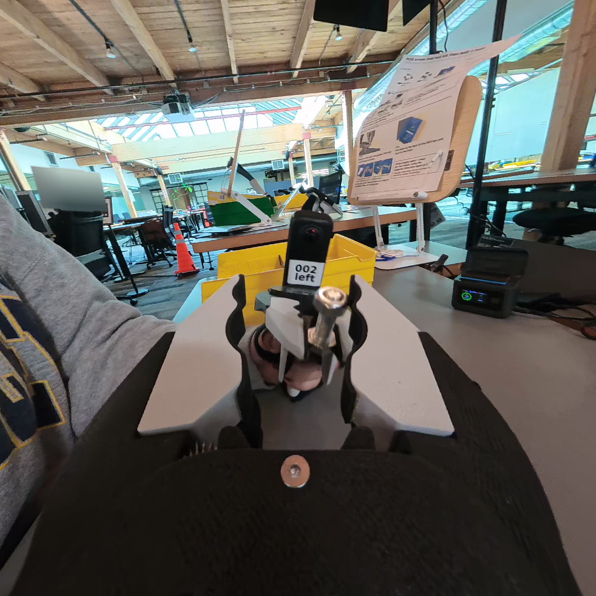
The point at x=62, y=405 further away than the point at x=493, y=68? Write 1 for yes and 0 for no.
0
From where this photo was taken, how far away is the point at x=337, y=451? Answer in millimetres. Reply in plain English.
The point at x=337, y=451 sits about 54 mm away.
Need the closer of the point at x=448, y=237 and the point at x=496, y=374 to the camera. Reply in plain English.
The point at x=496, y=374 is nearer.
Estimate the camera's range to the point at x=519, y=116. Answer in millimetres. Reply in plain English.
3564 mm.
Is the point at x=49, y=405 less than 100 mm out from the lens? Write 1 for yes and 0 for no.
0
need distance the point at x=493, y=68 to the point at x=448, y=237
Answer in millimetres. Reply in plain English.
Estimated: 2284 mm.
